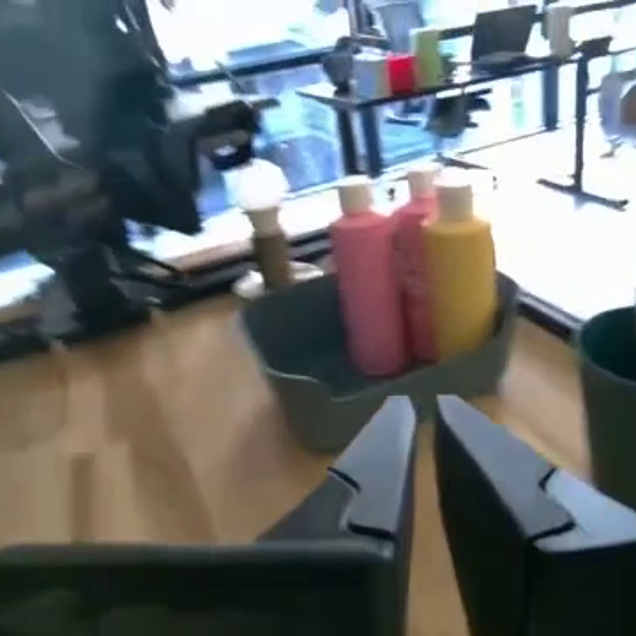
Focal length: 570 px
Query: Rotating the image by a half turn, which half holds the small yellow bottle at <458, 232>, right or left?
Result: left
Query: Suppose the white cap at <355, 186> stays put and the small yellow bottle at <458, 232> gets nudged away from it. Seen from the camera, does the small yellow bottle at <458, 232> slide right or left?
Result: right
